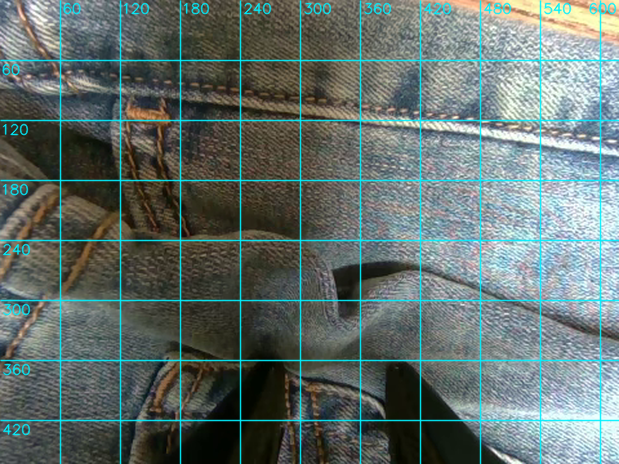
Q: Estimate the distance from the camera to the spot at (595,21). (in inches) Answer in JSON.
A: {"result_in": 3.0}
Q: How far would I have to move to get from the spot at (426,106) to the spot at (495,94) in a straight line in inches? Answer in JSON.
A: {"result_in": 0.5}
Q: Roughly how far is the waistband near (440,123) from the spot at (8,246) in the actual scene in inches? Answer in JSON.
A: {"result_in": 3.2}
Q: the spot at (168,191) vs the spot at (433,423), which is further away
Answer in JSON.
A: {"result": "spot at (168,191)"}
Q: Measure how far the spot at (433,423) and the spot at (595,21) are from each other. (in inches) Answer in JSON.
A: {"result_in": 3.2}
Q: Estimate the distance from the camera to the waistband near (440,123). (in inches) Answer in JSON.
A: {"result_in": 3.1}
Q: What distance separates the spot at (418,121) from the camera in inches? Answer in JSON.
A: {"result_in": 3.1}
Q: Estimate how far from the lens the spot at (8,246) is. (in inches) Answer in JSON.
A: {"result_in": 3.0}
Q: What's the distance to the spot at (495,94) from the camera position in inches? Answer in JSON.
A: {"result_in": 3.1}
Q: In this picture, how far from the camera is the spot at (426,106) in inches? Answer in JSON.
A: {"result_in": 3.1}
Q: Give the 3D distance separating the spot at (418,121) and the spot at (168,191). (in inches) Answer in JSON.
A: {"result_in": 2.0}
